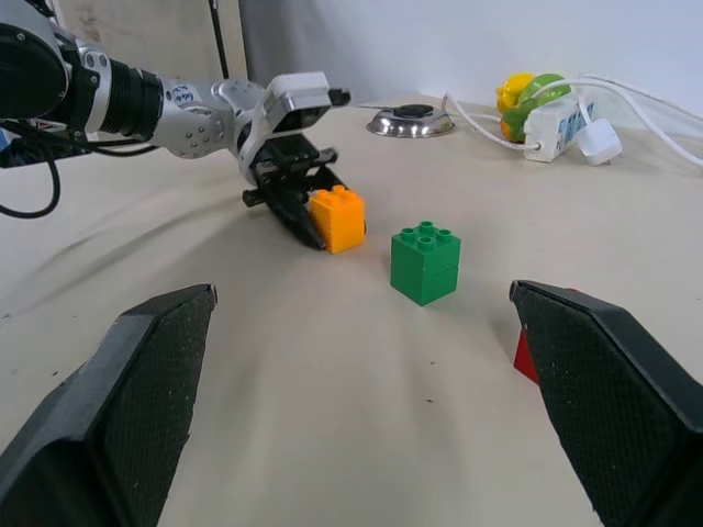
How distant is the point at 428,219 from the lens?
0.40 meters

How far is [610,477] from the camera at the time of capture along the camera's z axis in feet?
0.22

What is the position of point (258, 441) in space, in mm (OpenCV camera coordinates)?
(-41, 85, 203)

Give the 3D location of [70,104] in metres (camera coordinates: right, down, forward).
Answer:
(-0.198, -0.114, 0.309)

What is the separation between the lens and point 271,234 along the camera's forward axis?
387 mm

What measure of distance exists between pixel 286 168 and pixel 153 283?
142 mm

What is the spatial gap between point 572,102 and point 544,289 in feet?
1.80

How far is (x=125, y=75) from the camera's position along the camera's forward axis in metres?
0.33

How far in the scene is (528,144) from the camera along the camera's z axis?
52.0 cm

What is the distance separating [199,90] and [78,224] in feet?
0.61

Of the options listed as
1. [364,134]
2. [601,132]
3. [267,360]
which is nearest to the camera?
[267,360]

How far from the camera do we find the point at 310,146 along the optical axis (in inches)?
14.96

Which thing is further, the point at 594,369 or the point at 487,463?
the point at 487,463

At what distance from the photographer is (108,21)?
3.167ft

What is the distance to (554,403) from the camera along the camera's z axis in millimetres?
86

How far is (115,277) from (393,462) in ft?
0.88

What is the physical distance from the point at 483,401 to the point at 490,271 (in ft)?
0.41

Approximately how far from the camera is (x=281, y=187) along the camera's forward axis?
376 mm

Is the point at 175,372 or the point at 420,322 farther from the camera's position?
the point at 420,322

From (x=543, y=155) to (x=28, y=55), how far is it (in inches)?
19.76

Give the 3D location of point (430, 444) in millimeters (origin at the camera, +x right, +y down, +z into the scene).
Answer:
(38, 83, 195)

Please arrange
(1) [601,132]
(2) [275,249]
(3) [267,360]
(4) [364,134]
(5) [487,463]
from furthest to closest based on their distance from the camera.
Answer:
(4) [364,134], (1) [601,132], (2) [275,249], (3) [267,360], (5) [487,463]

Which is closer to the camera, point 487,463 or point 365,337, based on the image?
point 487,463
